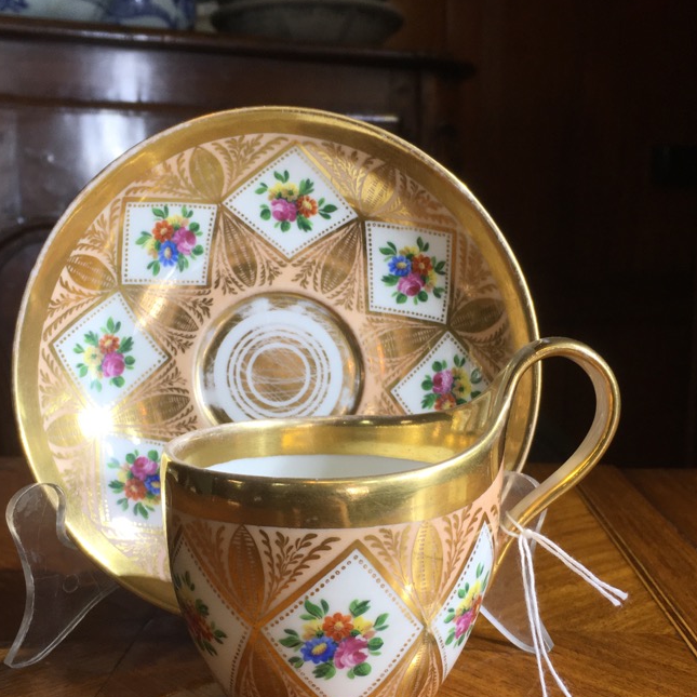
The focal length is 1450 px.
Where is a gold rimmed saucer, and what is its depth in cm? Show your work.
Location: (251, 306)
Edges: (17, 405), (484, 211)
Size in the image = √((484 - 17)² + (405 - 211)²) = 506 px
Physical size ≈ 14.4 cm
Distance = focal length × physical size / size in the image = 1450 × 14.4 / 506 = 41.3 cm
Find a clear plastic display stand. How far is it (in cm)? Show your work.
Location: (90, 585)
Edges: (25, 572), (518, 580)
Size in the image = √((518 - 25)² + (580 - 572)²) = 493 px
Physical size ≈ 12.6 cm
Distance = focal length × physical size / size in the image = 1450 × 12.6 / 493 = 37.1 cm
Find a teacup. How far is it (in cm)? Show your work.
Location: (350, 549)
Edges: (201, 653), (610, 371)
Size in the image = √((610 - 201)² + (653 - 371)²) = 497 px
Physical size ≈ 10.5 cm
Distance = focal length × physical size / size in the image = 1450 × 10.5 / 497 = 30.6 cm
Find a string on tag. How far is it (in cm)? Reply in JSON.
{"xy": [534, 610], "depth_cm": 33.5}
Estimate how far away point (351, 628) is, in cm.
30.3
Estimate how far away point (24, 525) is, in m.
0.371
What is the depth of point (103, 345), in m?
0.408
